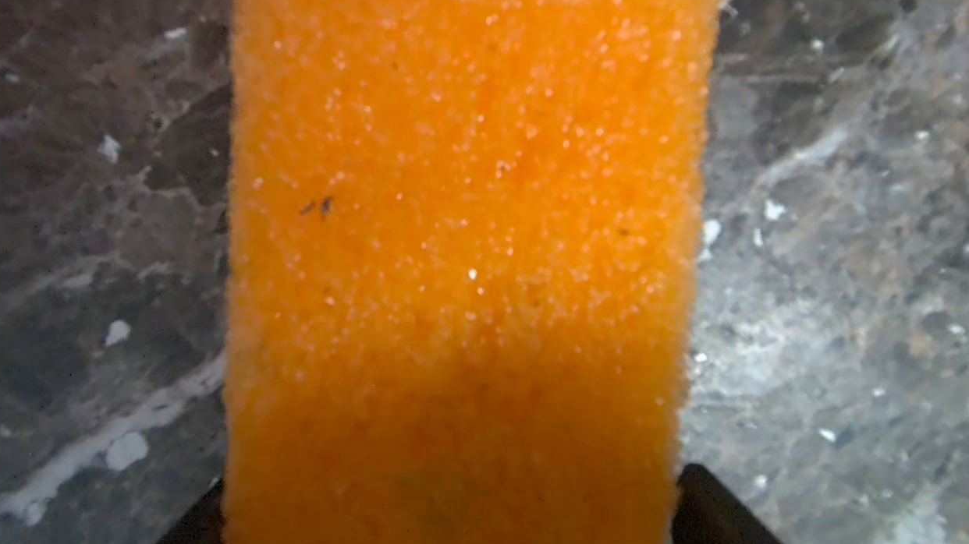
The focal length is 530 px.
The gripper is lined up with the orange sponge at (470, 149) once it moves 2 mm right and 60 mm up.
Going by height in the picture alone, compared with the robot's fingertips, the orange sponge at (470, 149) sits higher.
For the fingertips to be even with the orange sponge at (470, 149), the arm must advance 8 mm.
